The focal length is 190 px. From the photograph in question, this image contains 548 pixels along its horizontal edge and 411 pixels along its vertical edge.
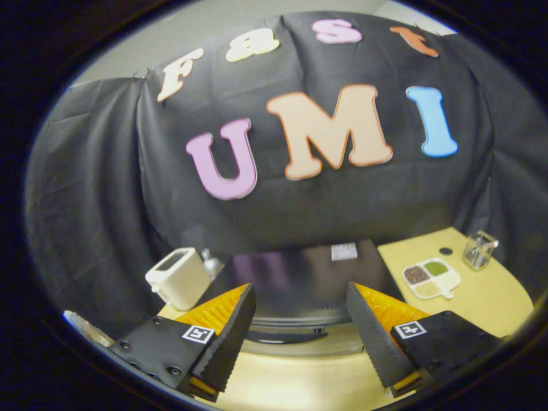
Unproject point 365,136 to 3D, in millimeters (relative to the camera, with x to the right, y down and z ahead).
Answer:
(277, -254, 502)

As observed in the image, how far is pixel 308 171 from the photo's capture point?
0.587 m

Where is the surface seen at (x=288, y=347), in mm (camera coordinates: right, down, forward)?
(14, 336, 277)

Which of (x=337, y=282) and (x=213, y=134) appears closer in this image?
(x=337, y=282)

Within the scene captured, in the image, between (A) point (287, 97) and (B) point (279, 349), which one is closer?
(B) point (279, 349)

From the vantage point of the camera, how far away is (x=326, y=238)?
2.181ft

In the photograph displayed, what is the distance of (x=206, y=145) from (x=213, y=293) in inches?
23.26

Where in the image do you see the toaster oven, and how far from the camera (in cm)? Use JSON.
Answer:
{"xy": [297, 268], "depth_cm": 31.7}

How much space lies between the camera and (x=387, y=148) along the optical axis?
497 millimetres

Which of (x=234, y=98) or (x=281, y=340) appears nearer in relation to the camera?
(x=281, y=340)

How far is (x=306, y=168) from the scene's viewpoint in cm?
58.4

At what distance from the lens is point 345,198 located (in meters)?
0.594

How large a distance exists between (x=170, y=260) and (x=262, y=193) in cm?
43.1

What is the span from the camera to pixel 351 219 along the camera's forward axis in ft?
2.018

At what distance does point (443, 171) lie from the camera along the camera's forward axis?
1.513ft

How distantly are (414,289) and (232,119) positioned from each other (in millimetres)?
831

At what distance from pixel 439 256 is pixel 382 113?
0.581 meters

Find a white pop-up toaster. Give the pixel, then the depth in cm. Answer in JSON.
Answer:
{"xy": [178, 278], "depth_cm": 48.1}

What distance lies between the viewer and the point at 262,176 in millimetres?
634

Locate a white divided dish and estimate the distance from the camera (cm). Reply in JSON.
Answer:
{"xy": [431, 279], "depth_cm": 33.6}

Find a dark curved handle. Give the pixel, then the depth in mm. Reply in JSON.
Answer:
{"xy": [286, 336], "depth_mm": 298}

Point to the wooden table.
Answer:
(491,302)

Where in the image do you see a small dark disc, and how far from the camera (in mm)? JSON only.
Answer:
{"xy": [446, 250], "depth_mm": 419}
